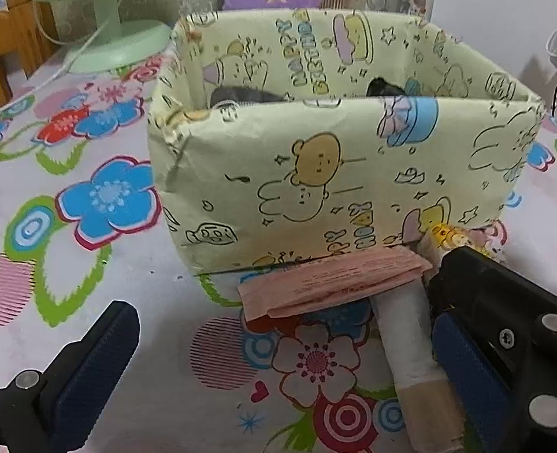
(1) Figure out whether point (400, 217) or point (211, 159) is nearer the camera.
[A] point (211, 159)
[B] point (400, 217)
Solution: [A]
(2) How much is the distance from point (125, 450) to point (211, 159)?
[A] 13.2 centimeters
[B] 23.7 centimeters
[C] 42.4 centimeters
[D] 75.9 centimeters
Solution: [A]
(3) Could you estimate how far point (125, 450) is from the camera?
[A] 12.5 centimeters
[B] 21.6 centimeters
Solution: [A]
